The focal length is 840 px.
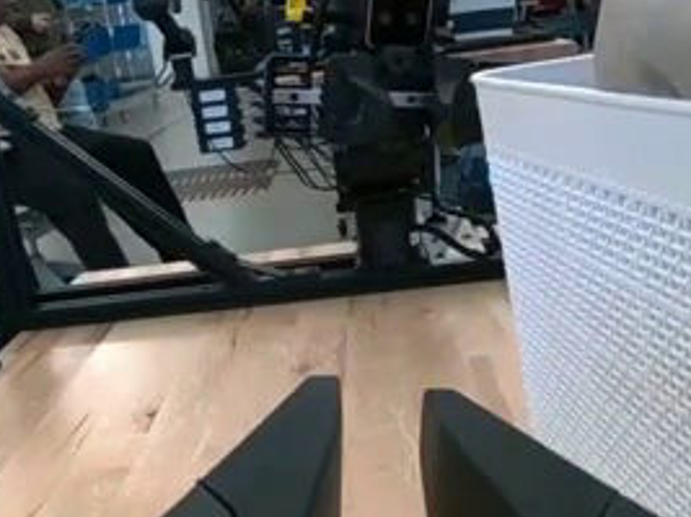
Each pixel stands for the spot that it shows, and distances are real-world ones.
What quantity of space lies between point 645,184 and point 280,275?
577mm

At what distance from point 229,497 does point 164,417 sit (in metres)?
0.52

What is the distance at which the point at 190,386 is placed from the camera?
61.7cm

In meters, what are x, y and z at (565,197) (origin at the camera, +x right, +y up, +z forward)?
(0.070, 0.019, 0.277)

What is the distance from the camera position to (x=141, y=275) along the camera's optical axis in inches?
32.98

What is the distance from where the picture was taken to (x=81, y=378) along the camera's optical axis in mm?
661

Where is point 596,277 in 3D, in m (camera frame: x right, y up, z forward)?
(0.078, -0.006, 0.268)

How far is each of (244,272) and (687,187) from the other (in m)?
0.61

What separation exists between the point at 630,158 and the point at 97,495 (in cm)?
38.0

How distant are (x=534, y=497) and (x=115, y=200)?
0.72m

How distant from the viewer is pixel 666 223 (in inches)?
8.46

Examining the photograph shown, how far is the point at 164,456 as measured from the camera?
520mm

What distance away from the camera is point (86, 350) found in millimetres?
717

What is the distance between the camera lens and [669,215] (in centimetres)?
21.3

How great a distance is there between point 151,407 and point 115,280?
281 mm

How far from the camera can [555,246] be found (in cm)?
29.3

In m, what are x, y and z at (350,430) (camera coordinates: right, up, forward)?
(0.002, -0.107, 0.518)

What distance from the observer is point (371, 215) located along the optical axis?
0.77 m
